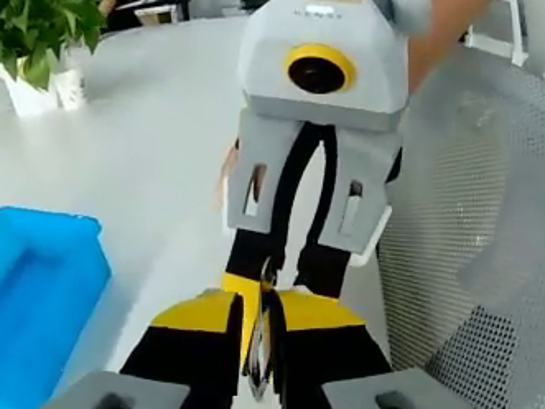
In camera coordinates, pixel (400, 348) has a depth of 210 millimetres.
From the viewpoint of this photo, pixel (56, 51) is 506 millimetres away.
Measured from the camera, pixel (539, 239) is 169 millimetres away.
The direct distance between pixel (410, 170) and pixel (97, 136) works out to 440 millimetres.
